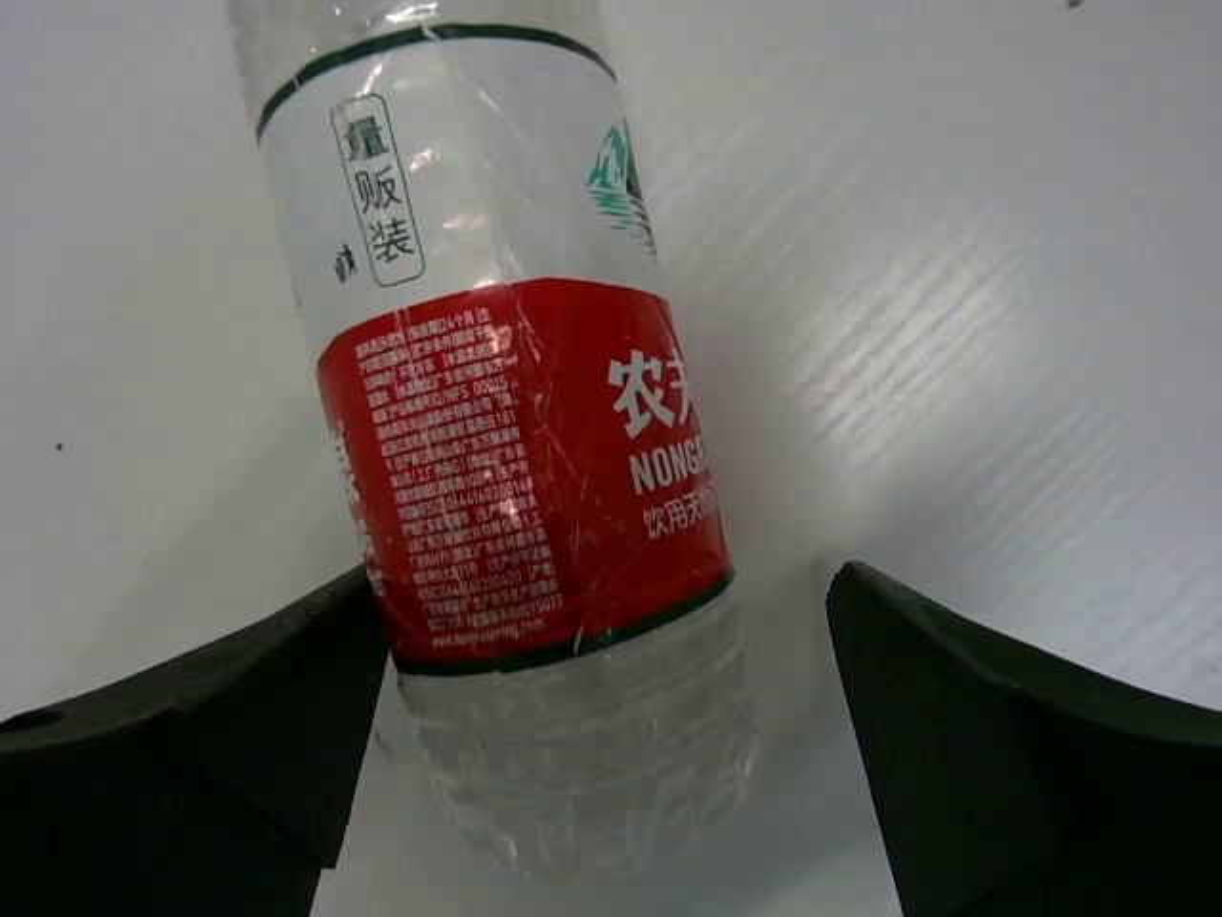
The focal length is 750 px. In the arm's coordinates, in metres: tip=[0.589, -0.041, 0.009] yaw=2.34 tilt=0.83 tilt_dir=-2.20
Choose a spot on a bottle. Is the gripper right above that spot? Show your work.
Bottle: pixel (447, 144)
Spot straight below the gripper: (610, 577)
Gap right in the picture ≈ -0.014 m
Gap up in the picture ≈ 0.069 m
Picture right, in the arm's axes = (cos(yaw), sin(yaw)) = (cos(2.34), sin(2.34)) = (-0.696, 0.718)
Picture up, in the arm's axes = (-sin(yaw), cos(yaw)) = (-0.718, -0.696)
Move = gap right × picture right + gap up × picture up = -0.014 × (-0.696, 0.718) + 0.069 × (-0.718, -0.696) = (-0.040, -0.058) m
New position = tip + move = (0.589, -0.041) + (-0.040, -0.058) = (0.549, -0.099) m
Distance to move = √((-0.040)² + (-0.058)²) = 0.070 m
Lined up (within 0.02 m)? 0.070 ≥ 0.02, so no
